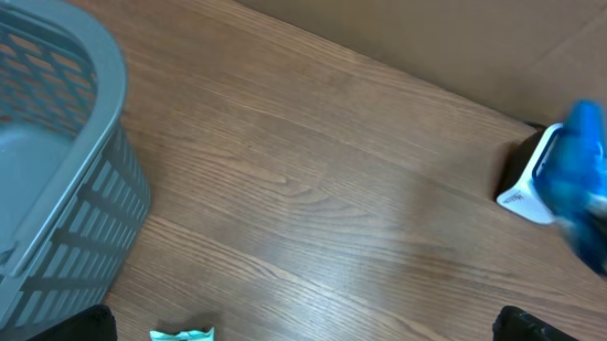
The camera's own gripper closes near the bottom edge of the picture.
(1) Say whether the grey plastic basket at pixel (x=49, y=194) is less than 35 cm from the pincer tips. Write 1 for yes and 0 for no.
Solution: 1
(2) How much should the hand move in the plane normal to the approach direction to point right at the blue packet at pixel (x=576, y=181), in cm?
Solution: right: 24.5 cm; down: 5.1 cm
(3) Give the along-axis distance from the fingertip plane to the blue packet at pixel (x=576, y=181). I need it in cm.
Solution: 22.0 cm
